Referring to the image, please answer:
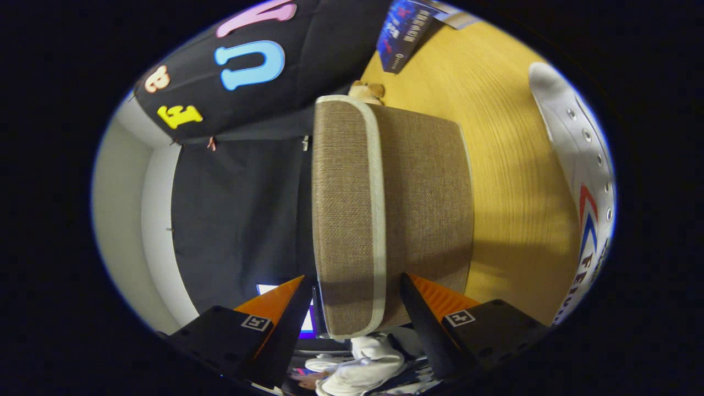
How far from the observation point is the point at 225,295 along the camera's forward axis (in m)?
0.834

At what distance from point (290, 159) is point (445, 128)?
107.3 cm

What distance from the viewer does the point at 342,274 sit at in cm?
12.7

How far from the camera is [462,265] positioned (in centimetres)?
17.5

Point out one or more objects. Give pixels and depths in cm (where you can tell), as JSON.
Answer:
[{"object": "dark printed card", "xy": [404, 32]}, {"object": "storage box", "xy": [424, 204], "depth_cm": 15.9}, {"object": "lit screen", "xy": [308, 324]}, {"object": "white lace-up shoe", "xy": [588, 181]}, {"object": "small tan plush toy", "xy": [367, 90], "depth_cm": 41.0}, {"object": "wooden table", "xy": [512, 165]}]

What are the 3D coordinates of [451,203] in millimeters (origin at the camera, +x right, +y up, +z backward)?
(99, 2, -170)

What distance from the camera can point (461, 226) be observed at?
0.174m

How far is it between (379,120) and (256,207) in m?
1.065

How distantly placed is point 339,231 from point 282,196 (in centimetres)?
101.4

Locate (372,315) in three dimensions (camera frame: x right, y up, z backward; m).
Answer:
(0.014, -0.112, -0.132)

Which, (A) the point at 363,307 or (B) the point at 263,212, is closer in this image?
(A) the point at 363,307

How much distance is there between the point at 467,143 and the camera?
18.6 centimetres

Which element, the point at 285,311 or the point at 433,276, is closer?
the point at 285,311

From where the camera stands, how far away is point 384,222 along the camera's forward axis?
0.444 ft

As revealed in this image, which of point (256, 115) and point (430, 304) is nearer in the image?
point (430, 304)

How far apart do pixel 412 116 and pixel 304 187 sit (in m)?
0.982

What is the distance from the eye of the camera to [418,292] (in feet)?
0.353

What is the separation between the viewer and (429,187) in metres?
0.162
